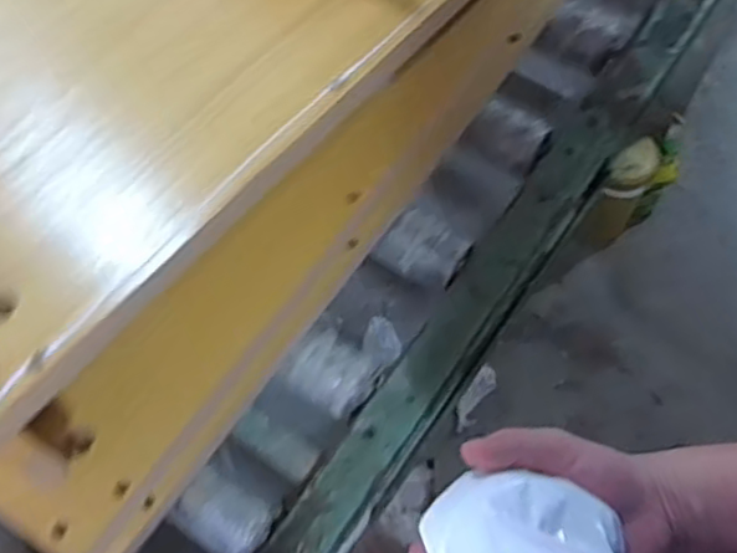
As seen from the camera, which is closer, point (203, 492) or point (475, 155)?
point (203, 492)

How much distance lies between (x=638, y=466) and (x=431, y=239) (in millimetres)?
360

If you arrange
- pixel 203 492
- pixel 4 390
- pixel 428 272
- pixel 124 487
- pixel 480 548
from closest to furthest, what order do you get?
pixel 480 548 < pixel 4 390 < pixel 124 487 < pixel 203 492 < pixel 428 272

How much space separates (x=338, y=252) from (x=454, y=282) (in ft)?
0.370

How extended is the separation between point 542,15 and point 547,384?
794 mm

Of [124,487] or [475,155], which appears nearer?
[124,487]

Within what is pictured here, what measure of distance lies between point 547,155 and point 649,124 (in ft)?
2.145

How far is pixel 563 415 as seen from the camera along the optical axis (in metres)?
1.433

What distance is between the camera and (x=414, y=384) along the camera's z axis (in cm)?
68.6

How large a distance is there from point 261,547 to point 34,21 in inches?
17.90

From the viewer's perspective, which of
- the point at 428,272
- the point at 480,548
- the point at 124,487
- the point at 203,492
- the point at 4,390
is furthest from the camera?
the point at 428,272

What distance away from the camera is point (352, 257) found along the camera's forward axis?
0.711 metres

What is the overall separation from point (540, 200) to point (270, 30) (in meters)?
0.291

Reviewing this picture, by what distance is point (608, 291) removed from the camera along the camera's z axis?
149.4 centimetres

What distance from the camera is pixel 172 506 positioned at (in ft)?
2.117

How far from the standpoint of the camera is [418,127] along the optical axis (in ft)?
2.404

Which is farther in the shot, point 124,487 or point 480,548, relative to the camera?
point 124,487

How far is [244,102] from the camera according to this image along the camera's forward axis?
714mm

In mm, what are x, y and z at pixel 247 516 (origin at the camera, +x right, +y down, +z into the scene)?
(-99, 200, 664)

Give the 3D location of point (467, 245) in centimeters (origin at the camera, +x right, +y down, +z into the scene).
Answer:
(9.3, -2.8, 74.7)

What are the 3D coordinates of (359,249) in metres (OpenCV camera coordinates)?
(-0.007, -0.023, 0.712)

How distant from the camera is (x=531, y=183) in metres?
0.773

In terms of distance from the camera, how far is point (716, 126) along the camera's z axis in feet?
5.340
